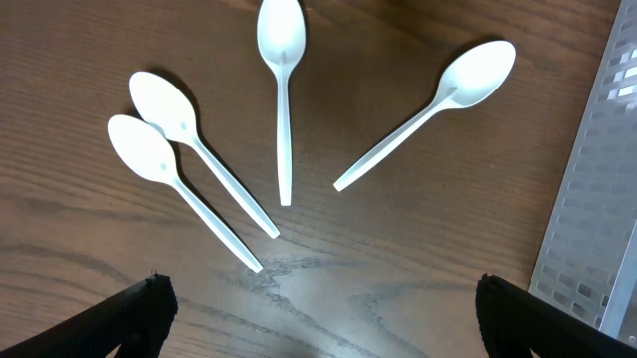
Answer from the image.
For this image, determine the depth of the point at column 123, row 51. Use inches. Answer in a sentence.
Relative to the camera, the point at column 123, row 51 sits at a depth of 10.4 in.
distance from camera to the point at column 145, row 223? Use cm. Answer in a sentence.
The camera is separated from the point at column 145, row 223 by 27.2 cm.
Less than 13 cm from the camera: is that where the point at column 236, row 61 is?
No.
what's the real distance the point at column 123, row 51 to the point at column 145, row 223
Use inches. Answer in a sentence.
The distance of the point at column 123, row 51 from the point at column 145, row 223 is about 5.7 in.
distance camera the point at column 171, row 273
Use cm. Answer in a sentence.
In camera coordinates, the point at column 171, row 273 has a depth of 27.4 cm.
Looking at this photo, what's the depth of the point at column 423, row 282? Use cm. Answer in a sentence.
The z-distance from the camera to the point at column 423, row 282 is 26.6 cm.
